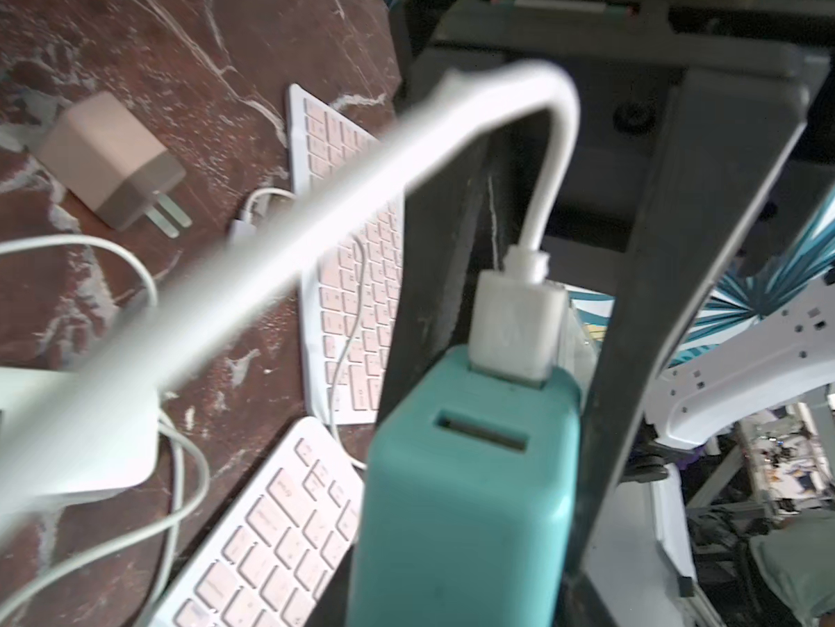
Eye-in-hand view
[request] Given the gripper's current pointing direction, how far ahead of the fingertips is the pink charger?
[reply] 14.0 centimeters.
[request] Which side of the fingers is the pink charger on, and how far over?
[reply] Left: 14.7 centimeters.
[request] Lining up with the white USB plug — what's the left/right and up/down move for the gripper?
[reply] Right: 0.9 centimeters, up: 4.9 centimeters.
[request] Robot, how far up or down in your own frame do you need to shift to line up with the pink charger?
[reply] Up: 4.6 centimeters.
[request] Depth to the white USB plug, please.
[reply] 7.7 centimeters.
